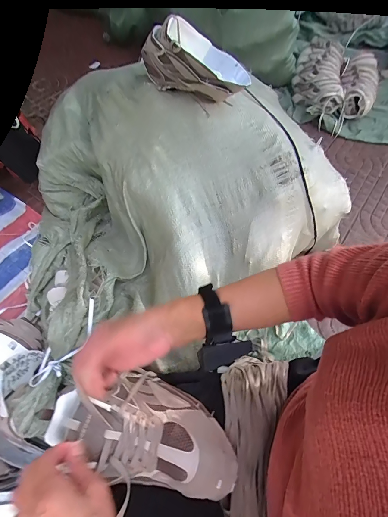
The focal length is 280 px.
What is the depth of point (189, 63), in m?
0.592
